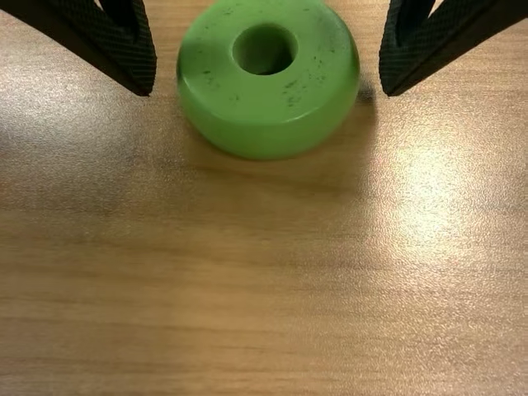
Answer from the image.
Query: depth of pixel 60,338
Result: 8.4 centimetres.
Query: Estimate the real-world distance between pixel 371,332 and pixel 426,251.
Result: 2.6 centimetres.
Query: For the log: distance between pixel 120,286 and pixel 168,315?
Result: 1.6 centimetres.
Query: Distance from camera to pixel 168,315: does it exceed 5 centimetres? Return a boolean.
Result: True
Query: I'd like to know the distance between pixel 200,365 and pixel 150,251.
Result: 3.3 centimetres.
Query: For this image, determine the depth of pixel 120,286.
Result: 8.8 centimetres.
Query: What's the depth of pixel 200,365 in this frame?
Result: 8.0 centimetres.
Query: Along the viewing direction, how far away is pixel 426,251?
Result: 8.6 centimetres.
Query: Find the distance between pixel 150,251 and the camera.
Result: 9.1 centimetres.
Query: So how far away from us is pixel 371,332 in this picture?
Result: 8.0 centimetres.
